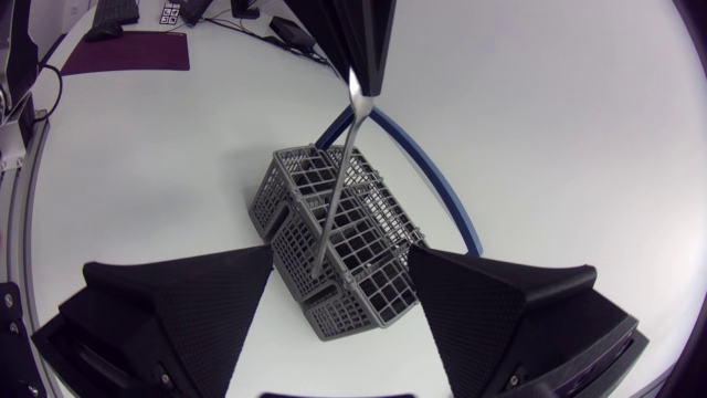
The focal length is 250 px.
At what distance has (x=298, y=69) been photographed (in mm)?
765

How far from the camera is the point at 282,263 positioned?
0.301 m

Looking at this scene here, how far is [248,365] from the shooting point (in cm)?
20.9

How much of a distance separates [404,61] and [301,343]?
2.588 feet

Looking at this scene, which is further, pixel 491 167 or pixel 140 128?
pixel 491 167

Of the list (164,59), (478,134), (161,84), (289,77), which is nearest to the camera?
(161,84)

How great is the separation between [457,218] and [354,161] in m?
0.181

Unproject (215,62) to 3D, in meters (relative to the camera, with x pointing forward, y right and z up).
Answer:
(0.536, -0.331, 0.322)

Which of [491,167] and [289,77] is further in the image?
[289,77]

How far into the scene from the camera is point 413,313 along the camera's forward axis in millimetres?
386

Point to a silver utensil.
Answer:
(339, 181)

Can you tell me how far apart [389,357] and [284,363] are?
161 millimetres

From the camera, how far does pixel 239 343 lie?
7.5 cm

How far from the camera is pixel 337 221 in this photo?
0.269 m

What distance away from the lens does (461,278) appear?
0.066 metres

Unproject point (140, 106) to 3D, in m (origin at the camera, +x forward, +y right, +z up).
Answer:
(0.326, -0.364, 0.143)

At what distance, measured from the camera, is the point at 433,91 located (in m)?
0.673

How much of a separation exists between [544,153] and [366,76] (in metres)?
0.622
